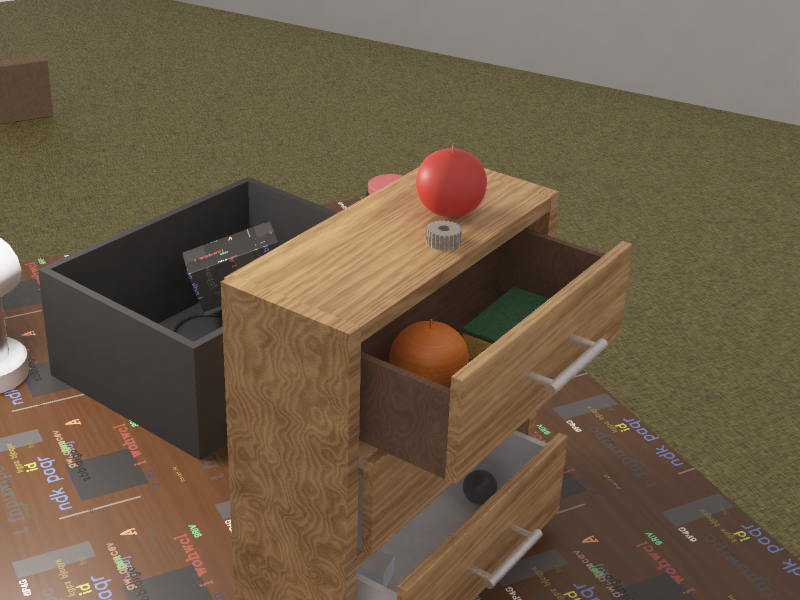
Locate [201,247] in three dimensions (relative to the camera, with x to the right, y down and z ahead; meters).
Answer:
(-0.292, -0.077, 1.921)

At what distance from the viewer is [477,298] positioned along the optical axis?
4.797ft

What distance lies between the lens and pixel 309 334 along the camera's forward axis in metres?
1.188

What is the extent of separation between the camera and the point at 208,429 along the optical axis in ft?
5.483

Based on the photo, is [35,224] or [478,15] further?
[478,15]

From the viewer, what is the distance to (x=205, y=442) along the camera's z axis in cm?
167.5

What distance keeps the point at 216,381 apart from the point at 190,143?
3108 millimetres

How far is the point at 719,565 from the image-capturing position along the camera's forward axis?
1.536 m

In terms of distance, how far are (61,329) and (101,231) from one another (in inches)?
91.68

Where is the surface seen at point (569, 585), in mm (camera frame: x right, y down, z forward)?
(195, 328, 1499)

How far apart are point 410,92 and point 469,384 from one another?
13.421 feet

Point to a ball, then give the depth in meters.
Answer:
(479, 486), 1.563 meters

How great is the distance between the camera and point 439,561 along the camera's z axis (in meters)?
1.336

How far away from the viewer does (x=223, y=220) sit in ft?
6.554

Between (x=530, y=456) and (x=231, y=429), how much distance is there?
0.413 m

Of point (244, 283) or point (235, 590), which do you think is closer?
point (244, 283)

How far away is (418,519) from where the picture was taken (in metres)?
1.561

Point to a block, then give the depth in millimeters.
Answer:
(378, 568), 1445 millimeters
